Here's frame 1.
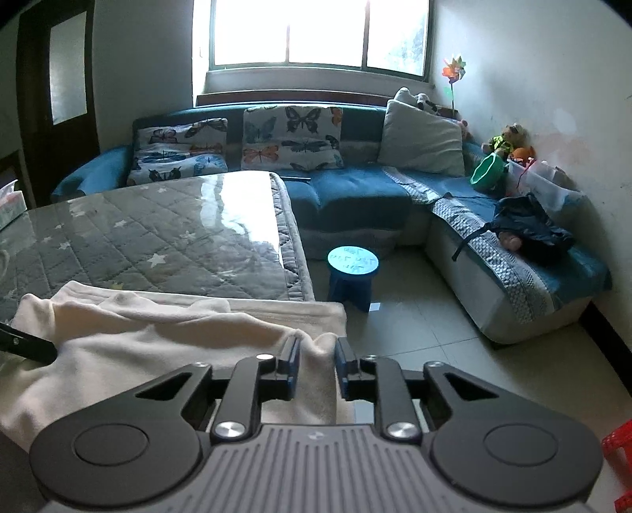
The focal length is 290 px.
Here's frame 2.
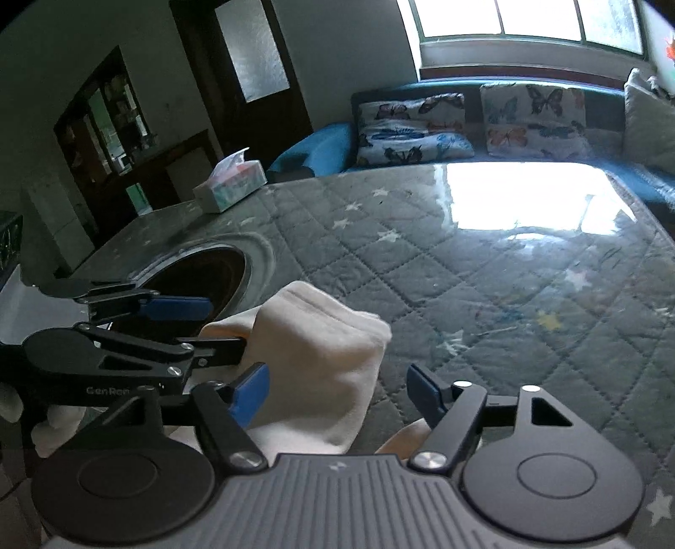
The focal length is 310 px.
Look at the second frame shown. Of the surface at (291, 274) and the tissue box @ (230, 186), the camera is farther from the tissue box @ (230, 186).
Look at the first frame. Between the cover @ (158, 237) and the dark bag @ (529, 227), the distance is 48 inches.
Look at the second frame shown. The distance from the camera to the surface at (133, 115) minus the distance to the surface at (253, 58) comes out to 15 inches.
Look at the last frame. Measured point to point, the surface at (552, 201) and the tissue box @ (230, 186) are 20 inches apart.
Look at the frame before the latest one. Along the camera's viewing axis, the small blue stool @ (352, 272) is 42 inches out.
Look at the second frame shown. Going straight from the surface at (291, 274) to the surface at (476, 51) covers 94 inches.
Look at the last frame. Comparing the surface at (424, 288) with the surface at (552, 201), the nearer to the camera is the surface at (424, 288).
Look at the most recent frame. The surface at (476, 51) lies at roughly 63 inches from the camera.
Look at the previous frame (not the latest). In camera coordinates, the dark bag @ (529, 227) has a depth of 37 inches.
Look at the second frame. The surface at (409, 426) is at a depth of 5 inches.
